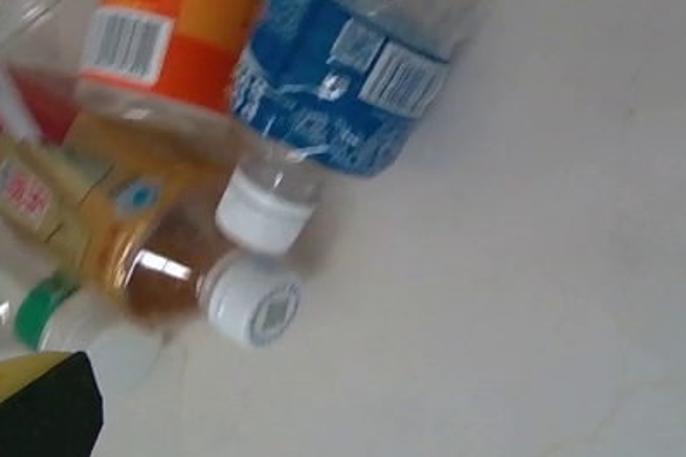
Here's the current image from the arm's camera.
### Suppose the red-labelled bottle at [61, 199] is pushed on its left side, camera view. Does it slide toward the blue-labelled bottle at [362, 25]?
yes

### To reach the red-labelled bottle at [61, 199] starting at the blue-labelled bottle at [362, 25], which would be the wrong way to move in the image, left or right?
right

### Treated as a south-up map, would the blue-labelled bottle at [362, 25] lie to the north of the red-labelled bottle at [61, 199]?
no

